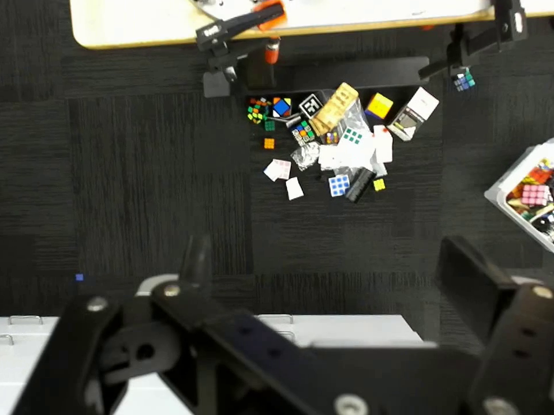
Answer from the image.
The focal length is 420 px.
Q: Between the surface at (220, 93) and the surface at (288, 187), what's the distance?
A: 0.38 meters
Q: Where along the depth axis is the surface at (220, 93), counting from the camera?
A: 1.36 meters
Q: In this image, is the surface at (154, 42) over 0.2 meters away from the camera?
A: Yep
